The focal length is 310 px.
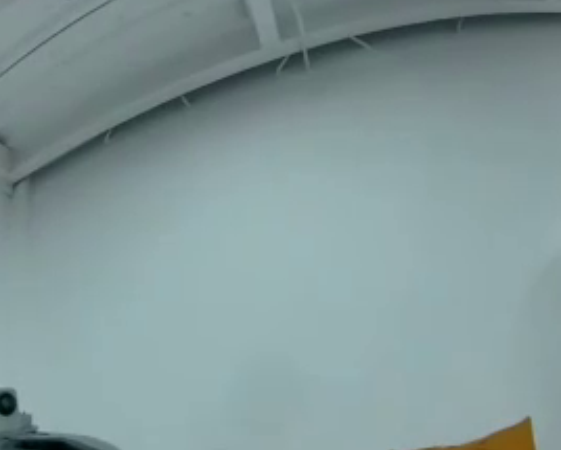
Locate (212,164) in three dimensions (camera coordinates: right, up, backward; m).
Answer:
(-0.347, 0.327, -1.671)

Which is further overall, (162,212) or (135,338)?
(162,212)

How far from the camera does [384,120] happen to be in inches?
63.84

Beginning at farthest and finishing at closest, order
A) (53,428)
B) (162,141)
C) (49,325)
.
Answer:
(162,141) > (49,325) > (53,428)

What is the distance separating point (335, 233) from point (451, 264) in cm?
49.4

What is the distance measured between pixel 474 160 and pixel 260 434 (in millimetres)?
1543

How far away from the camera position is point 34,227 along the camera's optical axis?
67.82 inches

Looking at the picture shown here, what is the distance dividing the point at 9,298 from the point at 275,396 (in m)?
1.713

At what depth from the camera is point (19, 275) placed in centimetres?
157.7

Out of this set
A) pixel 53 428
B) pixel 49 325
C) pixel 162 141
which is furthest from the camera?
pixel 162 141

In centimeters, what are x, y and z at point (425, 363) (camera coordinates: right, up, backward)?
(58.1, -50.0, -113.4)

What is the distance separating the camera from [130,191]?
5.546ft

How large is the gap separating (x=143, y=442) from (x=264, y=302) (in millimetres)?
855

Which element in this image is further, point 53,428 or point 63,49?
point 63,49

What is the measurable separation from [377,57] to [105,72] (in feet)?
5.074

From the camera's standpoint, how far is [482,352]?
1119mm

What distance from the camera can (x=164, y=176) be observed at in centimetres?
169.1

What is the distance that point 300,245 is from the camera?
4.617ft

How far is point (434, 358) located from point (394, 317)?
22.4 centimetres

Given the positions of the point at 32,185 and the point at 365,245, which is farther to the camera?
the point at 32,185

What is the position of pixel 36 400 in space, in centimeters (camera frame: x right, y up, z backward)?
(-131.7, -92.3, -121.1)

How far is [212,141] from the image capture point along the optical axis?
1736mm

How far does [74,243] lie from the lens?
1.609 metres
